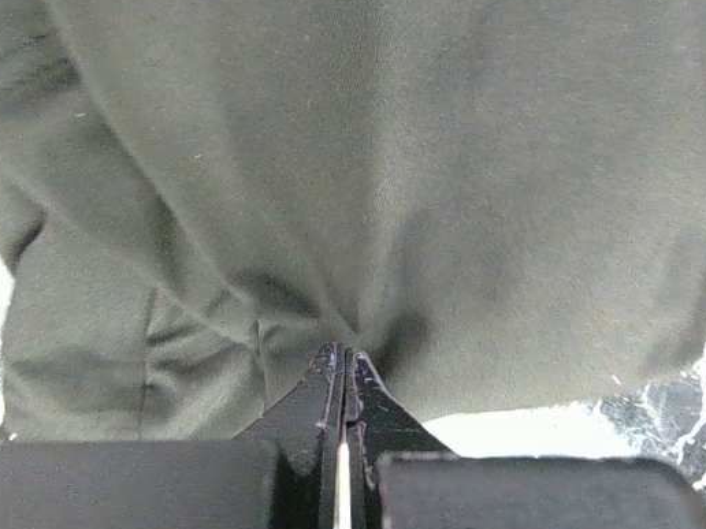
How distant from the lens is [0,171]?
120 millimetres

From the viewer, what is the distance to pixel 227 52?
109 mm

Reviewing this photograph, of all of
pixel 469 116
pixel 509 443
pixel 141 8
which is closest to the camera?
pixel 141 8

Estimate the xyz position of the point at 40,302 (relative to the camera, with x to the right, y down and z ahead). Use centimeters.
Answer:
(-8.4, 1.0, 14.2)

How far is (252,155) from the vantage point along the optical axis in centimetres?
12.3

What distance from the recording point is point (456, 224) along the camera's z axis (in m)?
0.139

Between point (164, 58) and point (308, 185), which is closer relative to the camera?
point (164, 58)

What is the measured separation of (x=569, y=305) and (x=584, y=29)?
7.5 centimetres

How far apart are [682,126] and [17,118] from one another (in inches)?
5.97

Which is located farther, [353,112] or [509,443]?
[509,443]

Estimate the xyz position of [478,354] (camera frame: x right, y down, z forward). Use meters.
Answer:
(0.037, 0.027, 0.156)

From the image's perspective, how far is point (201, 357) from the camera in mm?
163

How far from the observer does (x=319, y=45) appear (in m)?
0.111

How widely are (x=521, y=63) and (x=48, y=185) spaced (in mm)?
108

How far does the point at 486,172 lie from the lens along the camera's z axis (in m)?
0.132

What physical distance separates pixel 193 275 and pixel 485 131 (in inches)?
3.21

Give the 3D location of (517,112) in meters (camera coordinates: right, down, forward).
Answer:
(0.038, -0.035, 0.124)

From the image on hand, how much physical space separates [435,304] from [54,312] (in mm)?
105

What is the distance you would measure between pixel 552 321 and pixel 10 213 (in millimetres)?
147

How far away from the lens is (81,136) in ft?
0.383

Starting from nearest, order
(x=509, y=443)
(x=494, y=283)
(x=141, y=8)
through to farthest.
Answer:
1. (x=141, y=8)
2. (x=494, y=283)
3. (x=509, y=443)

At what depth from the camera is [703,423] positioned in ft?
0.833
